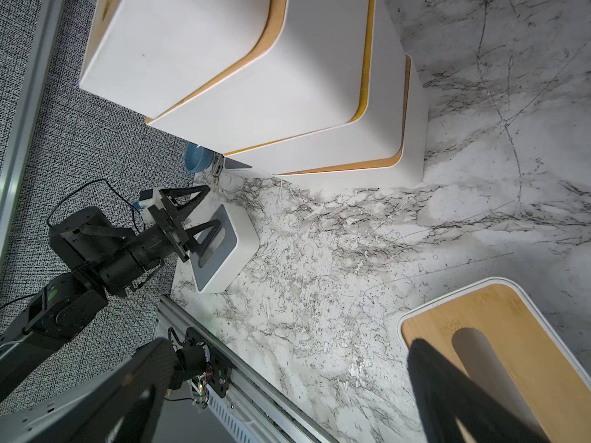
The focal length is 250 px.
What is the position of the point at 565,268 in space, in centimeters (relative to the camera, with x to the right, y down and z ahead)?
(26.6, 4.3, 25.1)

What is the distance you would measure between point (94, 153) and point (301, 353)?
71.3 cm

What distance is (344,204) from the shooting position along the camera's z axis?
1.384 feet

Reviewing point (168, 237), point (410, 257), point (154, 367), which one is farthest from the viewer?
point (168, 237)

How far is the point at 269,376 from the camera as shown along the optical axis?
475 mm

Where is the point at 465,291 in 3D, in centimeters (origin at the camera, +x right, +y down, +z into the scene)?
(16.8, 6.4, 25.1)

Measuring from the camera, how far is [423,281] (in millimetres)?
329

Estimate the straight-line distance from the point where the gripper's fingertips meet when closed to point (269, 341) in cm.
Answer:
43.0

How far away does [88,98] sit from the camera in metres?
0.634

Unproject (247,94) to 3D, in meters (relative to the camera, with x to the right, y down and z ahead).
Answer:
(-0.035, -0.087, 0.179)

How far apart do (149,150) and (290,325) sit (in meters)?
0.654

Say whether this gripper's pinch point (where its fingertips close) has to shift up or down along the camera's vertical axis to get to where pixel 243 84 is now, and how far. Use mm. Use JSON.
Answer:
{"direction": "up", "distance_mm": 136}

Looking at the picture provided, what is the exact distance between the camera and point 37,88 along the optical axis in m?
0.551

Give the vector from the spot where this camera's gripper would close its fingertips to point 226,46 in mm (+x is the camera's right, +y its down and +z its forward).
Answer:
(-39, -143, 44)

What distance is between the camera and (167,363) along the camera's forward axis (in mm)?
96

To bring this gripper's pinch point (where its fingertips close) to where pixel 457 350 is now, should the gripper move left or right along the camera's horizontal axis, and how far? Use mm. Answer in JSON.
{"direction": "right", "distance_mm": 161}

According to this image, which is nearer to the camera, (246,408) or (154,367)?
(154,367)

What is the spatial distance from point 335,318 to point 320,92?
1.078 ft

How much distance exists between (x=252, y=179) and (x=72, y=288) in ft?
1.233

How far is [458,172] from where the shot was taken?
1.047 feet

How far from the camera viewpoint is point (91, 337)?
0.703 m

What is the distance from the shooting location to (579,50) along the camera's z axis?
0.262m

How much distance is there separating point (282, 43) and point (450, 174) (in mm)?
283

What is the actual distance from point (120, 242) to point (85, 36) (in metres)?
0.592

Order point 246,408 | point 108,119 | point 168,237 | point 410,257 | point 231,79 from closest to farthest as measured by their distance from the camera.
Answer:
point 231,79
point 410,257
point 168,237
point 246,408
point 108,119

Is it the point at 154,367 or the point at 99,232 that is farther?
the point at 99,232

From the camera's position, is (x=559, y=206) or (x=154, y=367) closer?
(x=154, y=367)
